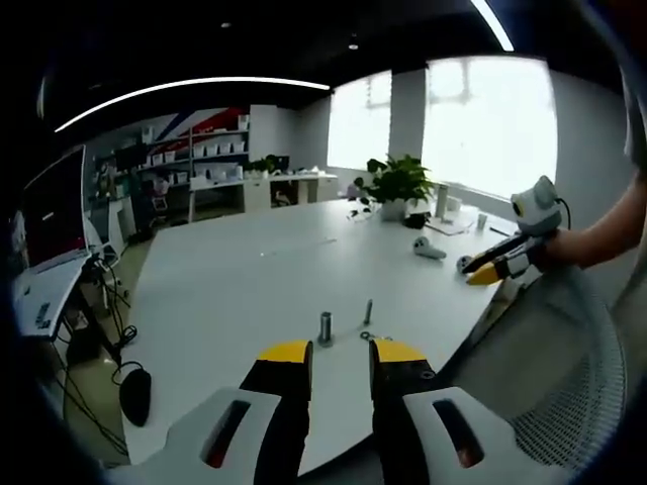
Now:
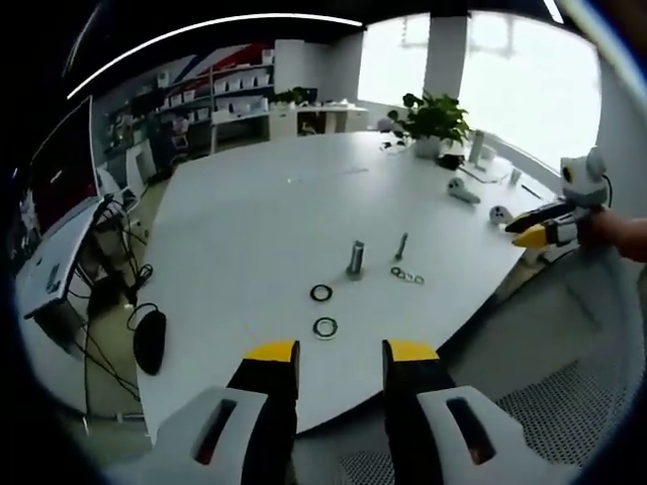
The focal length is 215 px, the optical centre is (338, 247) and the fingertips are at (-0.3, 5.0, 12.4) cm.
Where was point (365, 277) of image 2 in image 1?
[336, 343]
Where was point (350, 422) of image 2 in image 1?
[340, 470]
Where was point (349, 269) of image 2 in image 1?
[320, 337]
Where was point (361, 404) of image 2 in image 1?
[351, 449]
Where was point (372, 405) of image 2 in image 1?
[362, 449]
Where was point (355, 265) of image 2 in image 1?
[325, 333]
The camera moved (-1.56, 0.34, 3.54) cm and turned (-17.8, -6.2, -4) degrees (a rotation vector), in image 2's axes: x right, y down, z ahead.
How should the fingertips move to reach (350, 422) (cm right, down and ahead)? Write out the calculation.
Match in image 1: (340, 470)
Lens distortion: too large to triangulate
Depth ≈ 19.5 cm
Right of the camera ≈ 1.5 cm
Down from the camera ≈ 21.3 cm
From the fingertips = (right, down, depth) − fingertips = (1.5, 21.3, 19.5) − (-0.3, 5.0, 12.4) = (1.8, 16.3, 7.1) cm
Would the fingertips close on that exact spot? no
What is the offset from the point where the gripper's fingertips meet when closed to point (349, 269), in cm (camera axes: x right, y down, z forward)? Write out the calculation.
Match in image 1: (320, 337)
Lens distortion: small
With the camera's turn undone = (320, 337) rotated by (17.8, 6.2, 4) degrees = (340, 265)
Shift in x = 340 − 349 = -9 px, too small to triangulate
Depth ≈ 36.8 cm
Right of the camera = (x − centre x) × depth / focal length = (349 − 338) × 36.8 / 215 = 1.9 cm
Down from the camera = (y − centre y) × depth / focal length = (269 − 247) × 36.8 / 215 = 3.8 cm
From the fingertips = (right, down, depth) − fingertips = (1.9, 3.8, 36.8) − (-0.3, 5.0, 12.4) = (2.2, -1.2, 24.4) cm
Would the fingertips close on that exact spot? no
